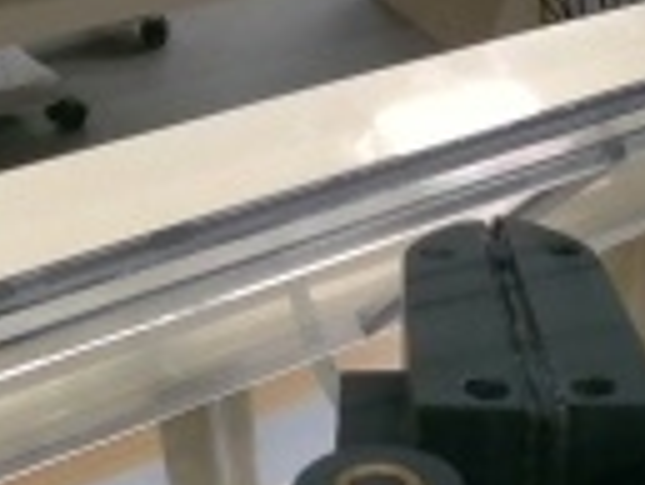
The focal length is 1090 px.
the point at (207, 147) camera distance - 210 mm.
the point at (132, 467) camera distance - 490 mm.
the point at (607, 397) camera distance - 80 mm.
the point at (552, 77) camera distance - 231 mm.
the point at (467, 417) camera distance - 80 mm.
the point at (477, 117) camera distance - 219 mm.
the point at (237, 417) range from camera - 252 mm.
